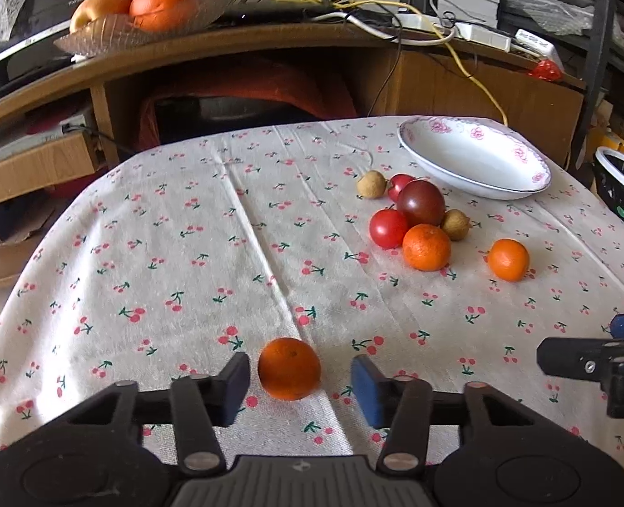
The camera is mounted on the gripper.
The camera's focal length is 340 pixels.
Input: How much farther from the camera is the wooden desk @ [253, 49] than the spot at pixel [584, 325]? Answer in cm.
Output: Behind the spot at pixel [584, 325], at a greater camera distance, sits the wooden desk @ [253, 49], by 17.6 centimetres.
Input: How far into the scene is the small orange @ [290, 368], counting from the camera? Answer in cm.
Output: The depth of the small orange @ [290, 368] is 13.9 centimetres.
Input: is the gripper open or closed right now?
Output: The gripper is open, with its fingers apart.
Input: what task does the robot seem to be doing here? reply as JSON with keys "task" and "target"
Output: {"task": "pick up fruit from the table", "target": "the orange fruit between the gripper fingers"}
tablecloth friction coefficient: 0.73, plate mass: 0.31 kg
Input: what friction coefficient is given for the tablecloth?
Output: 0.73
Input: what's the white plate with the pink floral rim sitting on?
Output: It's sitting on the table covered with a cherry-print cloth.
